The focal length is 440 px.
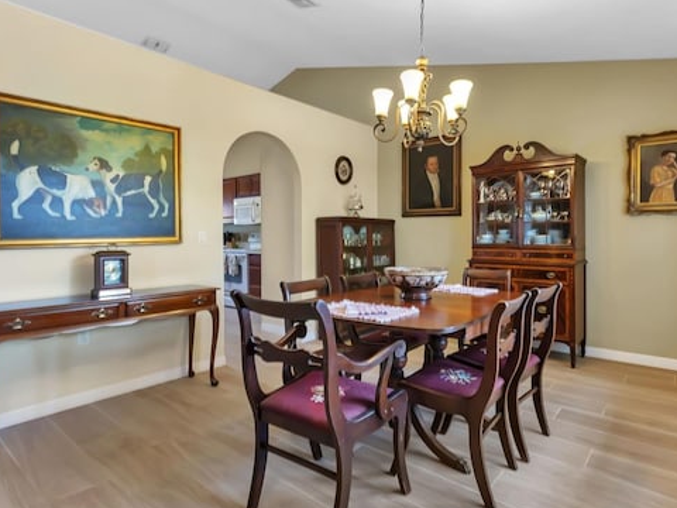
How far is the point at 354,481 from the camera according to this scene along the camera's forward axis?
2110mm

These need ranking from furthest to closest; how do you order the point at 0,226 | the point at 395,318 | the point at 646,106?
the point at 646,106 > the point at 0,226 > the point at 395,318

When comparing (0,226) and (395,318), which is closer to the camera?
(395,318)

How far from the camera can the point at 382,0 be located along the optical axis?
10.5 feet

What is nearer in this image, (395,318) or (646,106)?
(395,318)

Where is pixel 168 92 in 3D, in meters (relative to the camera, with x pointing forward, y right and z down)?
(3.45, -1.31, -1.25)

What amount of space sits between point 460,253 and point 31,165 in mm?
3821

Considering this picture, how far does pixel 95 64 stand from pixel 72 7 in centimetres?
137

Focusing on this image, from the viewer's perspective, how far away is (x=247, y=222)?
6.43 meters

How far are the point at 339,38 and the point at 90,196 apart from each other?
2.61 meters

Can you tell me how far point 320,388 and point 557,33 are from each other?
3.26 m

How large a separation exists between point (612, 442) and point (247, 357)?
209cm

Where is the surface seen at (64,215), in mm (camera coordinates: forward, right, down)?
(2980, -1777, -258)

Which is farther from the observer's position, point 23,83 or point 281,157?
point 281,157

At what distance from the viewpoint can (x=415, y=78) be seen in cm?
235

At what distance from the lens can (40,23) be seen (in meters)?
2.82

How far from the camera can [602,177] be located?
12.6 feet

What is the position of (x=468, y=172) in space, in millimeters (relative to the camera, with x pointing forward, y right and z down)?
(4679, 1439, -893)

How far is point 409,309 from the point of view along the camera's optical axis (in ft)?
7.18

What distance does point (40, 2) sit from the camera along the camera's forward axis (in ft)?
12.4

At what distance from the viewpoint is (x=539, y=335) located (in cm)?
229

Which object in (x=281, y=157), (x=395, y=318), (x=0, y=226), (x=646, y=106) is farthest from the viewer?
(x=281, y=157)

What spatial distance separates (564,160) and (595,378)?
184 cm
